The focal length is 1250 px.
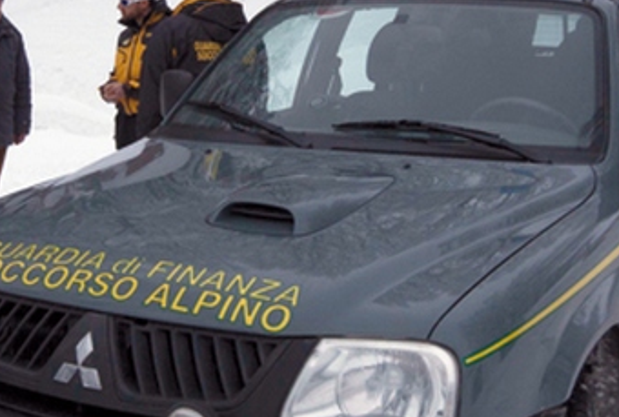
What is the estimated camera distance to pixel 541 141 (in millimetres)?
3631

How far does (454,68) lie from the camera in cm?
389

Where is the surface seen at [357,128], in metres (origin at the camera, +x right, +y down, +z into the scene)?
(0.15, -0.24, 3.78)

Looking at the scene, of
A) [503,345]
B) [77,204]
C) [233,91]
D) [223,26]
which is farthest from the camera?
[223,26]

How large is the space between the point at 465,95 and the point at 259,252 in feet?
3.91

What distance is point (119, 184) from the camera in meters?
3.56

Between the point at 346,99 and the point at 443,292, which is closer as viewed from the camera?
the point at 443,292

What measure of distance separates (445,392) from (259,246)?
0.61m

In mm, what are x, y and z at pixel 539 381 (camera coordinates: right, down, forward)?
(507, 380, 2731)

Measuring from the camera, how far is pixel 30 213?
3324 millimetres

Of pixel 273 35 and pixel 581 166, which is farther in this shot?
pixel 273 35

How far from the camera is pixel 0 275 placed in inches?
116

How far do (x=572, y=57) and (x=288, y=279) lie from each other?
5.09 ft

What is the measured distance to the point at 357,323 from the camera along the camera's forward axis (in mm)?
2574

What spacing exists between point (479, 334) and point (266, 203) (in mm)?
763

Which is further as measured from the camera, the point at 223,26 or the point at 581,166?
the point at 223,26

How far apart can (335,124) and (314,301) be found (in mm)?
1286

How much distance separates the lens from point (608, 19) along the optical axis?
155 inches

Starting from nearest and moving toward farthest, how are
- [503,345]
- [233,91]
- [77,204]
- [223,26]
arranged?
[503,345], [77,204], [233,91], [223,26]

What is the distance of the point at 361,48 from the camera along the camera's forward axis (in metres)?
4.18

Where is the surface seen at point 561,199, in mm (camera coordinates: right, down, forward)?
(659, -23, 3268)

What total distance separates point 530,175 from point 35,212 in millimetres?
1345

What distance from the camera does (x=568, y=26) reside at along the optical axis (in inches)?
155
